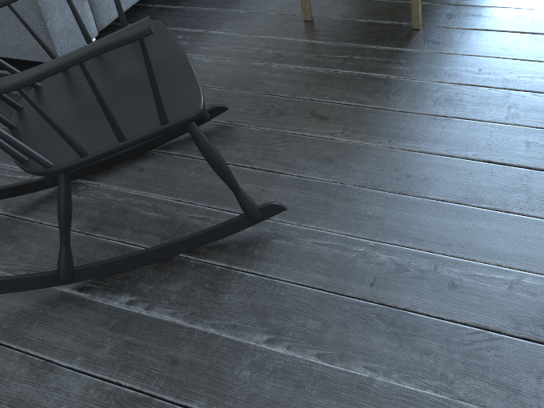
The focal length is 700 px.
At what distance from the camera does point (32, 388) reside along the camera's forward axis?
1.56 m

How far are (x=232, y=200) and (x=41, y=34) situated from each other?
1.01m

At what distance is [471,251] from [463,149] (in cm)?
37

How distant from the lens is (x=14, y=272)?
6.00ft

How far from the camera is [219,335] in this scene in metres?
1.57

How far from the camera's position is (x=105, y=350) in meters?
1.60

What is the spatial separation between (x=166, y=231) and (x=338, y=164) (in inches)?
19.3

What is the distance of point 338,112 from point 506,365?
951 mm

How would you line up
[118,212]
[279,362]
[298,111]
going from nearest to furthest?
1. [279,362]
2. [118,212]
3. [298,111]

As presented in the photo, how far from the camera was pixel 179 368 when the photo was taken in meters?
1.53

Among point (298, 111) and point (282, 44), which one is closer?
point (298, 111)

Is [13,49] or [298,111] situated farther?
[13,49]

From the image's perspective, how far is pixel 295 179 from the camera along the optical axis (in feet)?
6.27

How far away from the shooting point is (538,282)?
153cm

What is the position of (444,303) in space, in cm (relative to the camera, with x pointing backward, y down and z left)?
(-153, 21, -37)

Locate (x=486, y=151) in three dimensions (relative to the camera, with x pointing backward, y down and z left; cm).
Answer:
(-186, -14, -57)

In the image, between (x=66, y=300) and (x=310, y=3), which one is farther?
(x=310, y=3)

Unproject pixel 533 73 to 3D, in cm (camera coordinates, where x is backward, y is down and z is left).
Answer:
(-209, -40, -80)

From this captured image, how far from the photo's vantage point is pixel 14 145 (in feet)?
4.93

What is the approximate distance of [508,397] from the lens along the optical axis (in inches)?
53.3

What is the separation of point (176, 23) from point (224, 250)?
130cm

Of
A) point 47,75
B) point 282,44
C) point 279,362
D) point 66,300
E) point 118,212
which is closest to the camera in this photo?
point 47,75

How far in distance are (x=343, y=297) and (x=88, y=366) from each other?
0.56 metres
